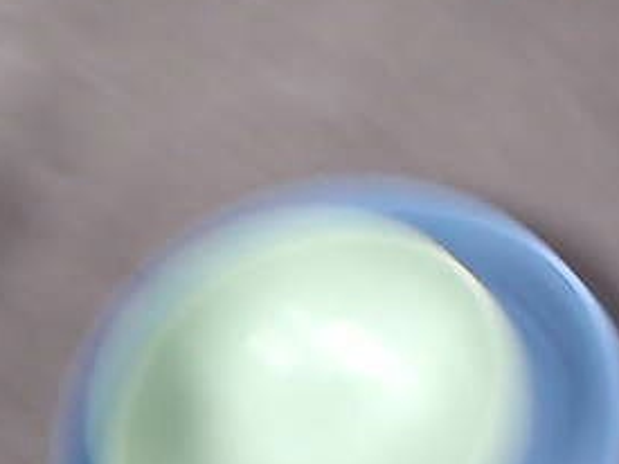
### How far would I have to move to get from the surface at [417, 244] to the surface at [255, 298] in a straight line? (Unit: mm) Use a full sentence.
The segment joining the surface at [417, 244] and the surface at [255, 298] has a length of 66 millimetres.

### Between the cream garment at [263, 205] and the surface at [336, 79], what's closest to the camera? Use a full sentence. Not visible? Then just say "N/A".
N/A

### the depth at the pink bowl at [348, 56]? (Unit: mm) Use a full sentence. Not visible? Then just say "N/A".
N/A

